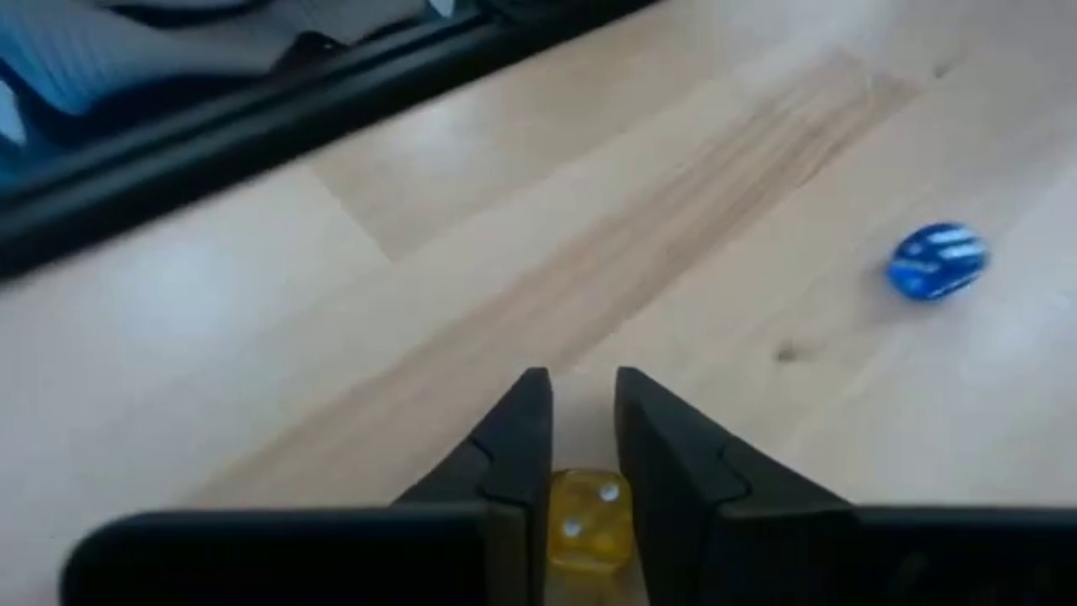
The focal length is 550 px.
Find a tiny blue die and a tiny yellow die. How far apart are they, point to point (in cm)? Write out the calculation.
Tiny blue die: at (936, 263), depth ~ 12.6 cm
Tiny yellow die: at (584, 509), depth ~ 9.2 cm
Gap across the image ~ 9.6 cm
Depth gap = 12.6 - 9.2 = 3.4 cm
Straight-line distance = sqrt(gap across the image**2 + depth gap**2) = sqrt(9.6**2 + 3.4**2) = 10.2 cm
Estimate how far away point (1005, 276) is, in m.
0.140
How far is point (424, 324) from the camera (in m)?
0.121
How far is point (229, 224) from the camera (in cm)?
13.4
